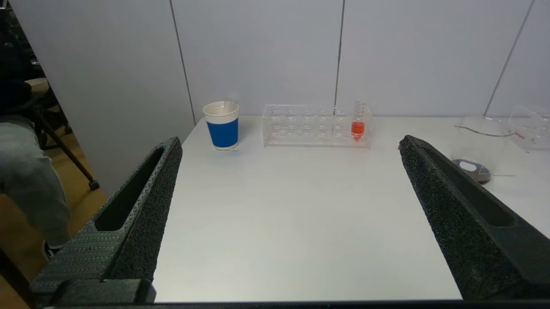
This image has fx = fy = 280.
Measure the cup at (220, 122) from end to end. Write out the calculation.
Actual size ≈ 11.1 cm
Opposite edges: (220, 101), (220, 149)
Size in pixels = 149 − 101 = 48 px
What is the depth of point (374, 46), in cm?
65.4
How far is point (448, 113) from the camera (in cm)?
73.5
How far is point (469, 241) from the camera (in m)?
0.08
